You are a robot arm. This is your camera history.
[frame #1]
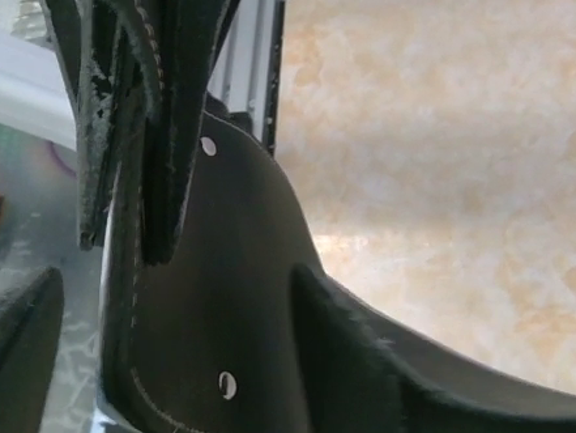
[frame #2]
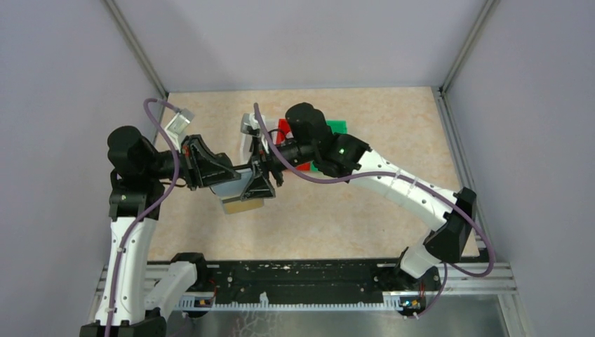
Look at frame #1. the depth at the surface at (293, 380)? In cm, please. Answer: 14.1
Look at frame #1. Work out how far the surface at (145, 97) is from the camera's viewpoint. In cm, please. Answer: 8.9
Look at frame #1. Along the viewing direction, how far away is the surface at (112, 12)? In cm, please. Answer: 8.4
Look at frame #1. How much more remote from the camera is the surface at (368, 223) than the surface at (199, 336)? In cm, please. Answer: 39.6
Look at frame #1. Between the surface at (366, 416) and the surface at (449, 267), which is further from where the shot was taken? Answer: surface at (449, 267)
